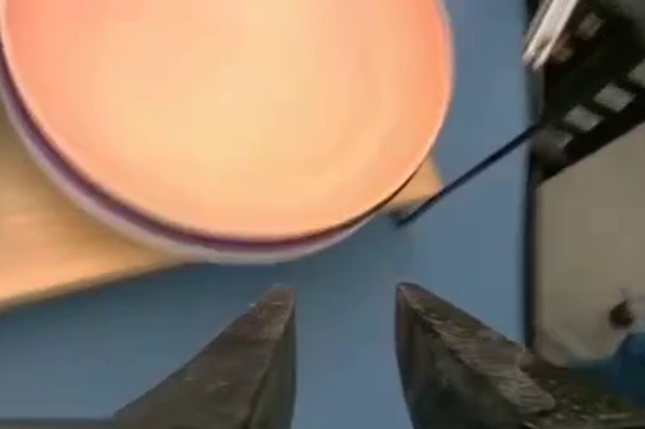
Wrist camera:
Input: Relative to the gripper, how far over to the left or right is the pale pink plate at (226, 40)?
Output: Around 5.0 cm left.
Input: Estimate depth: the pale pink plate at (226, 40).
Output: Approximately 27.7 cm.
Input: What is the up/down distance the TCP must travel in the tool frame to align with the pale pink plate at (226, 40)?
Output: 4.7 cm up in the tool frame.
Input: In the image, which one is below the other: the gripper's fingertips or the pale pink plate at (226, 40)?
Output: In the image, the gripper's fingertips are below the pale pink plate at (226, 40).
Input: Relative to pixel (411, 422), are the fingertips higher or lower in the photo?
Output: In the photo, the fingertips appear higher than pixel (411, 422).
